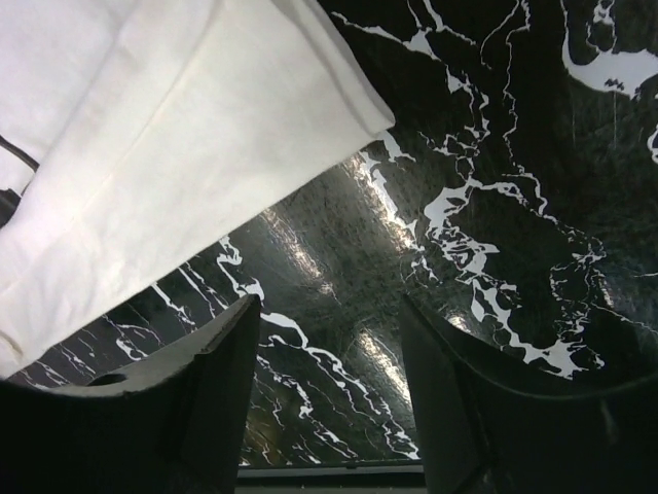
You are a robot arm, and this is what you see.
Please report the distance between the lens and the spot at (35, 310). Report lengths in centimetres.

35.6 cm

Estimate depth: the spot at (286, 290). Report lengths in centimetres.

25.6 cm

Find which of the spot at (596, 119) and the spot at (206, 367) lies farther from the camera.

The spot at (596, 119)

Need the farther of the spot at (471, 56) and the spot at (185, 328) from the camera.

The spot at (185, 328)

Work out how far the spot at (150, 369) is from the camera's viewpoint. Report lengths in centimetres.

8.0 cm

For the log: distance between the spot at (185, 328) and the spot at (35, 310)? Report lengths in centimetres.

15.6 cm

